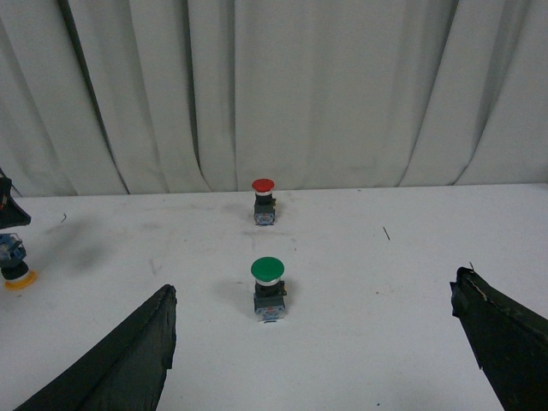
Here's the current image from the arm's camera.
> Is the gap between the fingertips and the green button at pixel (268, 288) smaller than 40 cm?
yep
